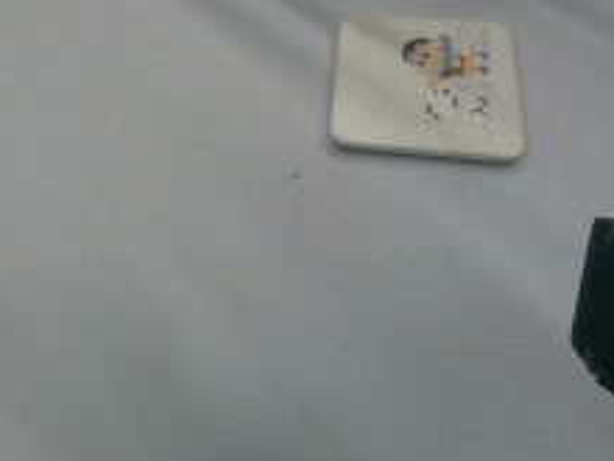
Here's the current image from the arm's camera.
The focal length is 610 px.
**Question:** Tell me the distance from the camera to the tile seen at 428,85.
**Answer:** 0.201 m.

**Question:** Give the depth of point 428,34 relative to the camera.
**Answer:** 0.214 m.

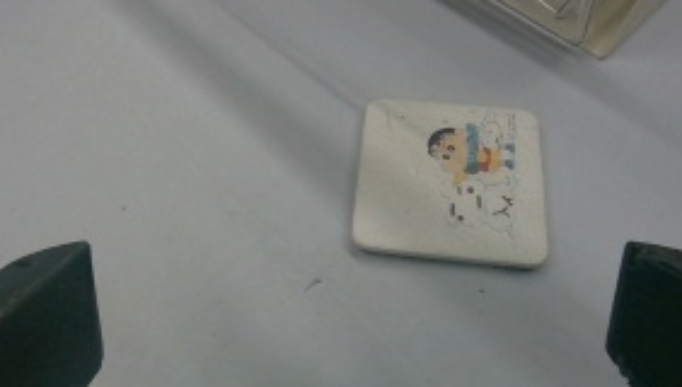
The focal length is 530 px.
**Question:** Tell me the distance from the camera to the tile seen at 453,187.
**Answer:** 0.168 m.

**Question:** Give the depth of point 562,54 relative to the camera.
**Answer:** 0.203 m.

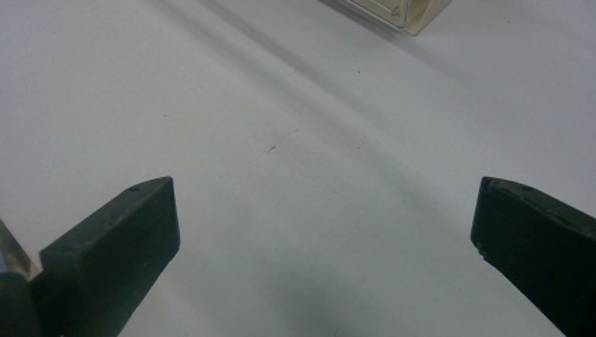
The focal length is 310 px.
**Question:** Tell me the distance from the camera to point 137,222.
**Answer:** 0.071 m.

**Question:** Give the depth of point 146,61 relative to the camera.
**Answer:** 0.201 m.

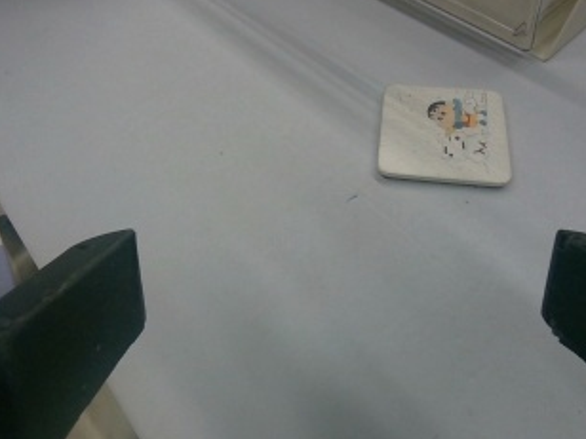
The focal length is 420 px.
**Question:** Tell me the distance from the camera to the tile seen at 444,133.
**Answer:** 0.191 m.

**Question:** Give the depth of the bare tabletop seen at 267,276 relative to the camera.
**Answer:** 0.167 m.

